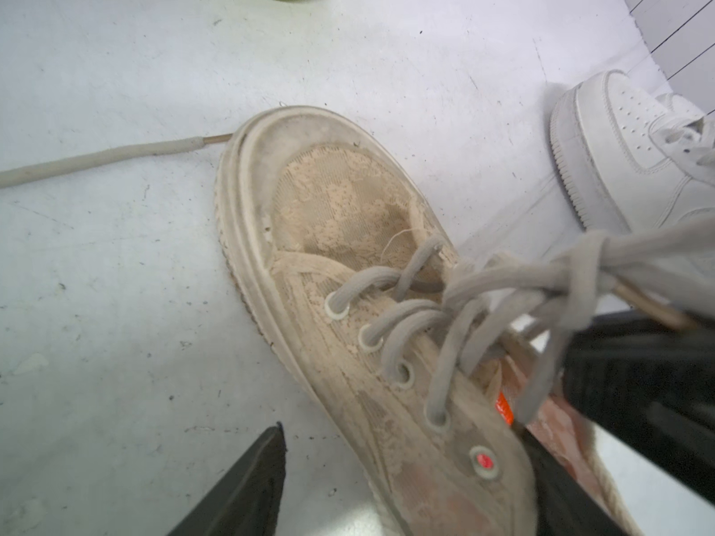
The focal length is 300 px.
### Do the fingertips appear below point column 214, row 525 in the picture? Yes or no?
No.

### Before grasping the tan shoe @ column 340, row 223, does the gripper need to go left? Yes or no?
Yes.

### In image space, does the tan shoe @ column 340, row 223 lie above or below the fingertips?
The tan shoe @ column 340, row 223 appears above the fingertips in the camera image.

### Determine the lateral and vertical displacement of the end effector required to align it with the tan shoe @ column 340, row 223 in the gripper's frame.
Shift 0.8 in to the left and 1.8 in up.

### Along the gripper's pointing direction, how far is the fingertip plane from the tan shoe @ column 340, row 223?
About 2.5 in, forward only.

